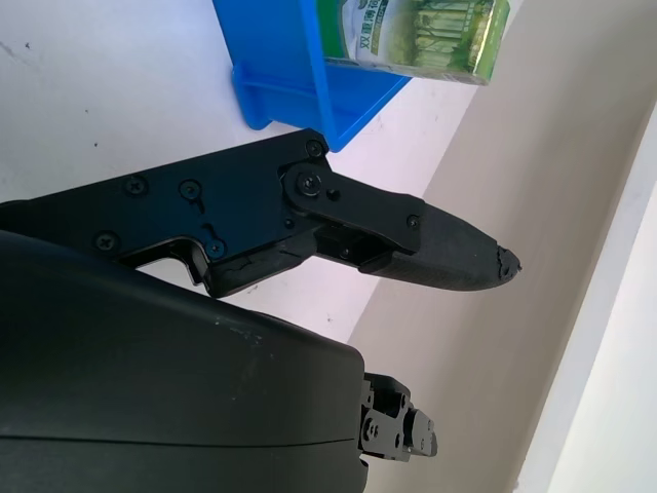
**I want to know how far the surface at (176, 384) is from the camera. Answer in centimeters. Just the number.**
5.9

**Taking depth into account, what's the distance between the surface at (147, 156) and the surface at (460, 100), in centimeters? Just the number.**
48.9

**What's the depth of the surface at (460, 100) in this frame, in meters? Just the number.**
0.581

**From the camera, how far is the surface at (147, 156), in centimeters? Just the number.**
21.6

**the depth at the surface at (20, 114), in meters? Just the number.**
0.168

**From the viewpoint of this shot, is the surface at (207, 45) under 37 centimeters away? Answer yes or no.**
yes

